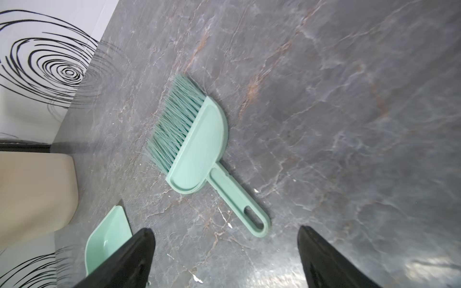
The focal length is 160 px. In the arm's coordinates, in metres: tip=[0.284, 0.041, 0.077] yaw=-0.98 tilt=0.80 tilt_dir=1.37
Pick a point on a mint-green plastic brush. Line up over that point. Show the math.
Mint-green plastic brush: at (199, 140)
Spot straight below the gripper: (266, 205)
Offset right in the picture ≈ -0.080 m
Offset up in the picture ≈ 0.062 m
Picture right, in the arm's axes = (cos(yaw), sin(yaw)) = (cos(-0.98), sin(-0.98)) = (0.557, -0.830)
Picture up, in the arm's axes = (-sin(yaw), cos(yaw)) = (0.830, 0.557)
Move = offset right × picture right + offset up × picture up = -0.080 × (0.557, -0.830) + 0.062 × (0.830, 0.557) = (0.007, 0.101) m
Target = tip + move = (0.284, 0.041) + (0.007, 0.101) = (0.291, 0.142) m
Length of the move = √(0.007² + 0.101²) = 0.101 m
Lined up already (within 0.02 m)? 0.101 ≥ 0.02, so no
